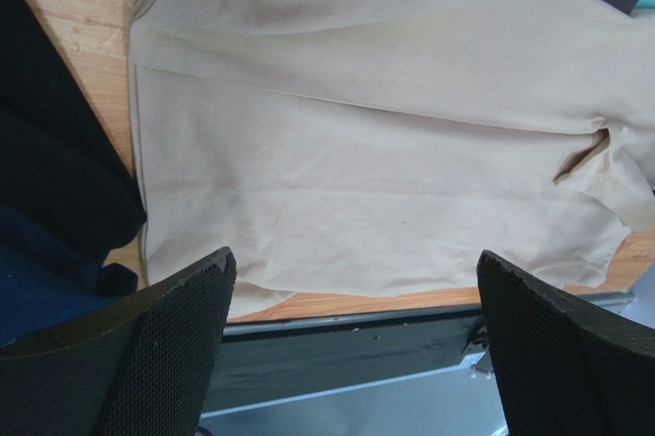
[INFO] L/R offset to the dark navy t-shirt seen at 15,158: left by 16 centimeters
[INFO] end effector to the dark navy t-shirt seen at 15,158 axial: 6 centimeters
